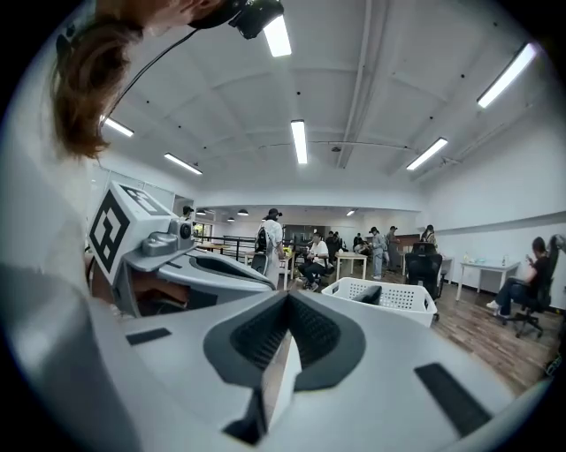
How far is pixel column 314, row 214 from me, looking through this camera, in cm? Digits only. 521.5
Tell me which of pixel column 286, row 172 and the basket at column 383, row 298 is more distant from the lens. pixel column 286, row 172
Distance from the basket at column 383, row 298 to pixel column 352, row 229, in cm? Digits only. 502.4
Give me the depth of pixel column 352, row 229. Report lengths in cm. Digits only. 499.8
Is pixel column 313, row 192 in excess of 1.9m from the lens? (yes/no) yes
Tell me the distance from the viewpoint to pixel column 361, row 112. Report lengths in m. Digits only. 1.900
